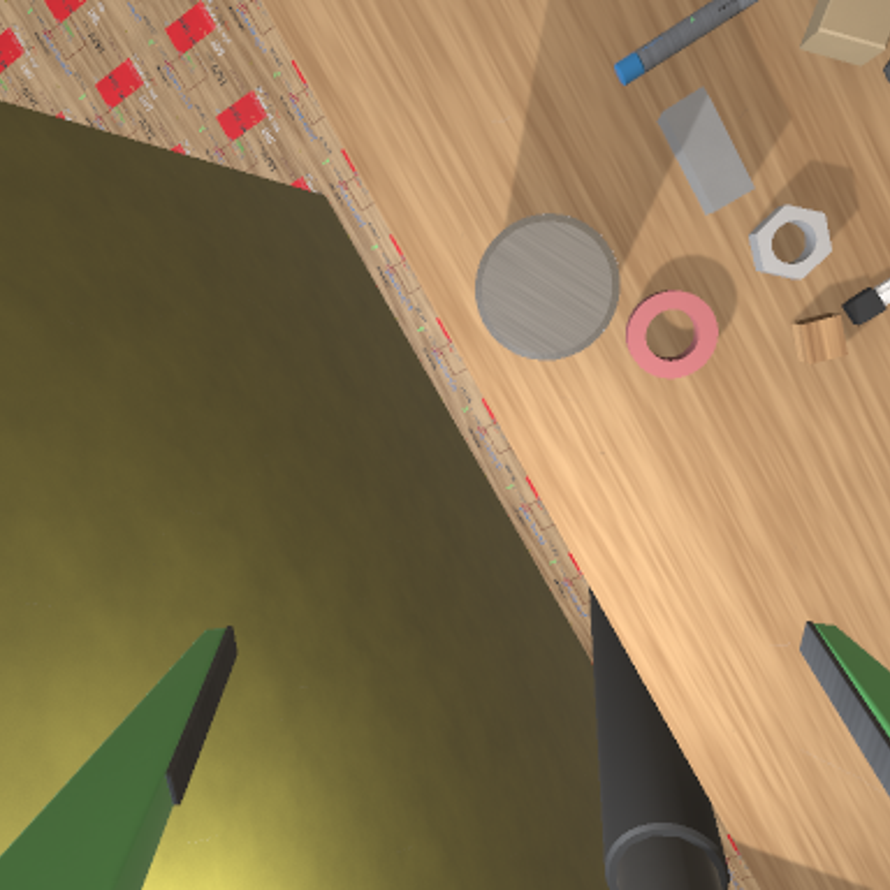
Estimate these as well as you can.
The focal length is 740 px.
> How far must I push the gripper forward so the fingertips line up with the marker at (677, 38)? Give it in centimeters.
Approximately 38.4 centimeters
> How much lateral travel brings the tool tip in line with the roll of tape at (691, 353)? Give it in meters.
Right: 0.137 meters
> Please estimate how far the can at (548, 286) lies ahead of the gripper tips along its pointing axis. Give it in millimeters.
Approximately 271 millimeters
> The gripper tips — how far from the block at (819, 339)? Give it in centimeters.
Approximately 39.0 centimeters
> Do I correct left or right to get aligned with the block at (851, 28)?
Right
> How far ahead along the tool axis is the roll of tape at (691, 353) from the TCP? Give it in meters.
Approximately 0.337 meters
